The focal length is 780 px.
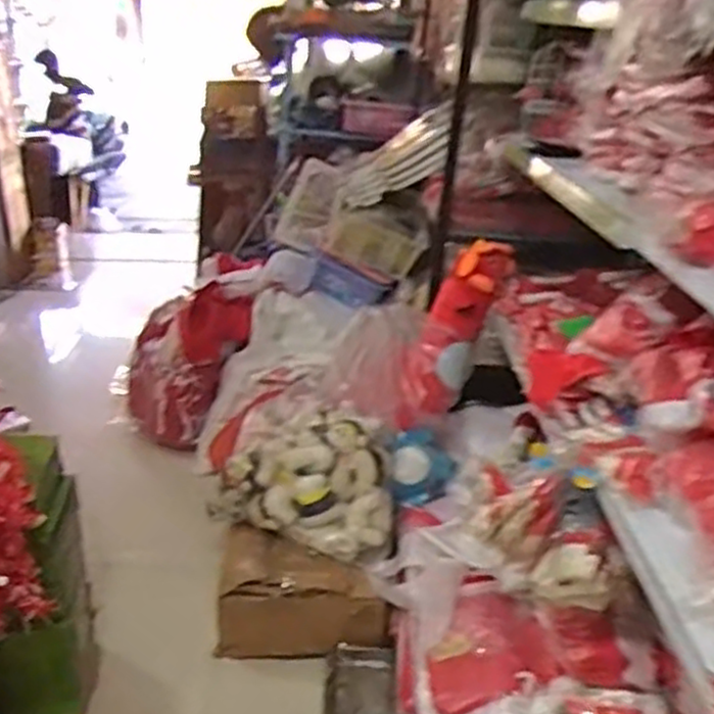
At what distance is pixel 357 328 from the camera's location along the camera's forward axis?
2.090 metres

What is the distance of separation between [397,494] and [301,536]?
28.1 cm

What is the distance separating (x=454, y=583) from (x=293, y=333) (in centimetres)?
114.7

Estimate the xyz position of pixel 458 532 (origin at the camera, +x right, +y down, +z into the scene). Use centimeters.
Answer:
(23.4, 41.3, 181.8)

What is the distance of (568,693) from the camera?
1.408 meters

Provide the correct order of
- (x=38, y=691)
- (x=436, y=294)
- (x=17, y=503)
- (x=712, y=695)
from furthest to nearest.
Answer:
(x=436, y=294), (x=38, y=691), (x=17, y=503), (x=712, y=695)

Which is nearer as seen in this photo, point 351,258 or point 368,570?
point 368,570

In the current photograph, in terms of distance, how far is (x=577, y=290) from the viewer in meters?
2.038

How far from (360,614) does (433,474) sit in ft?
1.361

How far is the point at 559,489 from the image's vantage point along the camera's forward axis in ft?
4.150

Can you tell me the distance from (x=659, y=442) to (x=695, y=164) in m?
0.417

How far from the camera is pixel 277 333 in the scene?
2595 mm

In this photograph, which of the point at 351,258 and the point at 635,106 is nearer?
the point at 635,106

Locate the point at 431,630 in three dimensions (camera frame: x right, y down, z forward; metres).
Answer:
(0.161, 0.596, 1.666)

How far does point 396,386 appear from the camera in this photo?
2.062m

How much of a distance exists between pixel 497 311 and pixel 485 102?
24.69 inches

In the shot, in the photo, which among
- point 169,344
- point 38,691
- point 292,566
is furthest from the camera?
point 169,344

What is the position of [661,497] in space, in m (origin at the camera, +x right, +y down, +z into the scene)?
(0.424, 0.200, 1.120)

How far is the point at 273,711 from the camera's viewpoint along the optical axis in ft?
5.415

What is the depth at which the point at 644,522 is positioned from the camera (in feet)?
3.680

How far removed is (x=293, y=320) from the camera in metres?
2.578

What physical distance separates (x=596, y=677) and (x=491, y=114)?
5.062ft

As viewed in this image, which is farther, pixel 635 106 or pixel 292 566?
pixel 292 566
